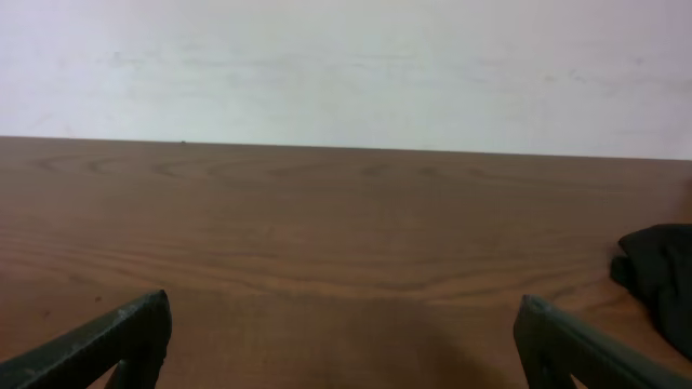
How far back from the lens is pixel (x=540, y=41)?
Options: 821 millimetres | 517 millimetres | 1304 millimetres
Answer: 517 millimetres
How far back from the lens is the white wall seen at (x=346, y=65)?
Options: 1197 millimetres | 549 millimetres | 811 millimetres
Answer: 549 millimetres
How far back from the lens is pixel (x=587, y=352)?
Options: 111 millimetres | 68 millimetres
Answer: 68 millimetres
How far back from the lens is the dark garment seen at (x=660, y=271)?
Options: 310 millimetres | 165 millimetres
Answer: 310 millimetres
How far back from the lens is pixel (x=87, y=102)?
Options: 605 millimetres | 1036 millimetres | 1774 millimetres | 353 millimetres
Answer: 605 millimetres
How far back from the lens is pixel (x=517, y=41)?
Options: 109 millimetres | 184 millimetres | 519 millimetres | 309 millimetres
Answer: 519 millimetres
